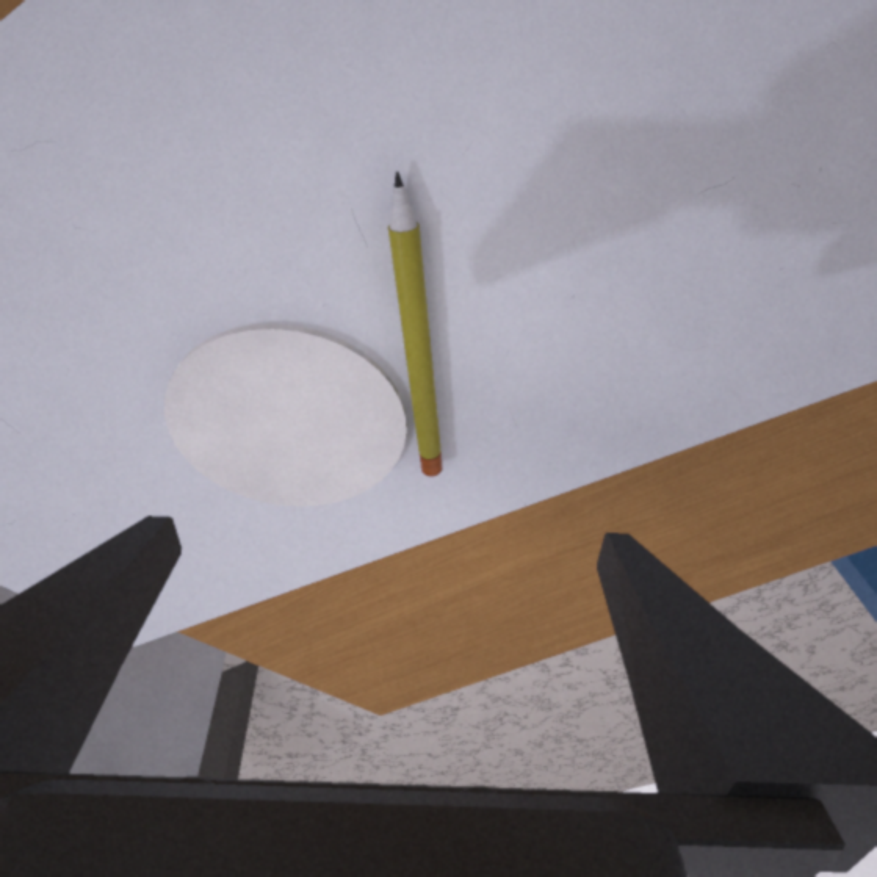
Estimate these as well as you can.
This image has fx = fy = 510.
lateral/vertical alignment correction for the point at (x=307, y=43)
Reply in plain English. You'd go 2.3 centimetres left and 10.5 centimetres up.
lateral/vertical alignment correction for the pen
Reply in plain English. You'd go 0.3 centimetres right and 2.7 centimetres up.
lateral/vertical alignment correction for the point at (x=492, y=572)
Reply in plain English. You'd go 4.3 centimetres right and 14.4 centimetres down.
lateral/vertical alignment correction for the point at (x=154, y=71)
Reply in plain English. You'd go 6.4 centimetres left and 9.9 centimetres up.
